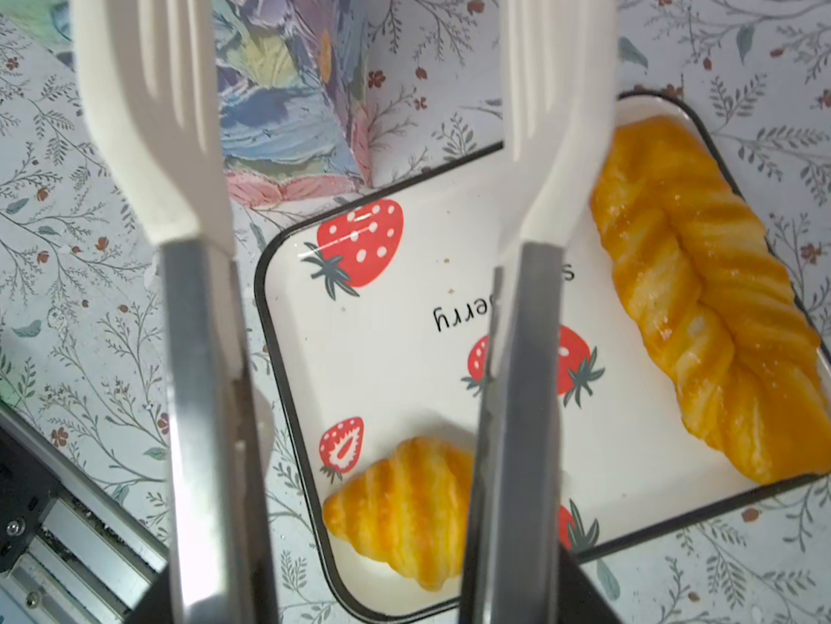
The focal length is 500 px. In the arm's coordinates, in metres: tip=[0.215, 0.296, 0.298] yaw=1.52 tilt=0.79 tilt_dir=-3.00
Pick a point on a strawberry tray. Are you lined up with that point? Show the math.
Strawberry tray: pixel (374, 321)
Where the gripper would land, going straight down: (440, 439)
Error right in the image ≈ -0.046 m
Error up in the image ≈ 0.077 m
Image right, in the arm's axes = (cos(yaw), sin(yaw)) = (cos(1.52), sin(1.52)) = (0.051, 0.999)
Image up, in the arm's axes = (-sin(yaw), cos(yaw)) = (-0.999, 0.051)
Move = error right * image right + error up * image up = -0.046 * (0.051, 0.999) + 0.077 * (-0.999, 0.051) = (-0.079, -0.042) m
Goal = tip + move = (0.215, 0.296) + (-0.079, -0.042) = (0.136, 0.254) m
Distance to move = sqrt((-0.079)^2 + (-0.042)^2) = 0.089 m
Lined up (within 0.02 m)? 0.089 >= 0.02, so no
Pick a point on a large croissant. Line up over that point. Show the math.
Large croissant: pixel (702, 284)
Where the gripper would land, going straight down: (440, 439)
Error right in the image ≈ 0.175 m
Error up in the image ≈ 0.089 m
Image right, in the arm's axes = (cos(yaw), sin(yaw)) = (cos(1.52), sin(1.52)) = (0.051, 0.999)
Image up, in the arm's axes = (-sin(yaw), cos(yaw)) = (-0.999, 0.051)
Move = error right * image right + error up * image up = 0.175 * (0.051, 0.999) + 0.089 * (-0.999, 0.051) = (-0.080, 0.179) m
Goal = tip + move = (0.215, 0.296) + (-0.080, 0.179) = (0.135, 0.475) m
Distance to move = sqrt((-0.080)^2 + 0.179^2) = 0.196 m
Lined up before moving (within 0.02 m)? 0.196 >= 0.02, so no
